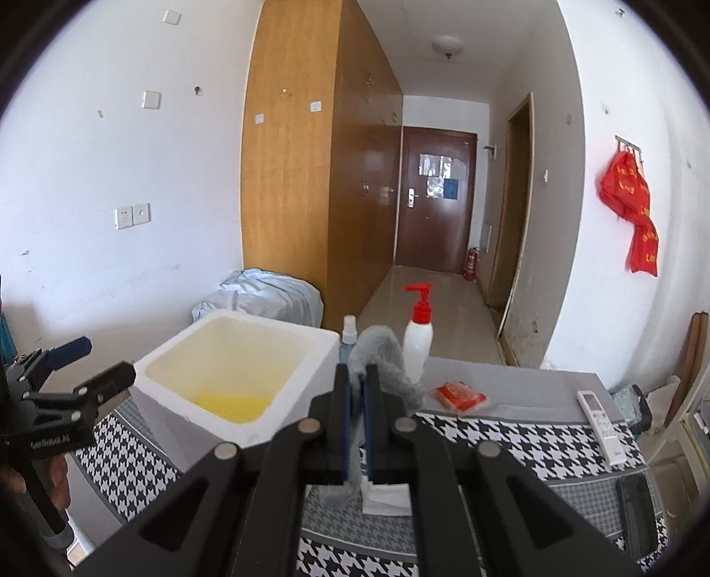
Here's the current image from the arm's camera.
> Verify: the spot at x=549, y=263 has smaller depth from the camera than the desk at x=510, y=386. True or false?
False
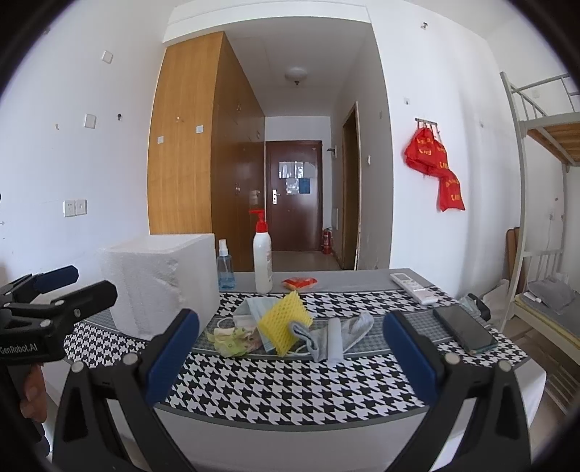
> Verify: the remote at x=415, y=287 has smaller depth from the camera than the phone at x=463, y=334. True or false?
False
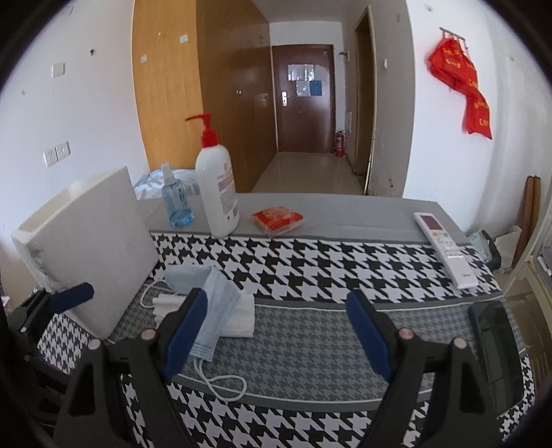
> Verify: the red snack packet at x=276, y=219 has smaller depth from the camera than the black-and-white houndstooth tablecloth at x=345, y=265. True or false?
False
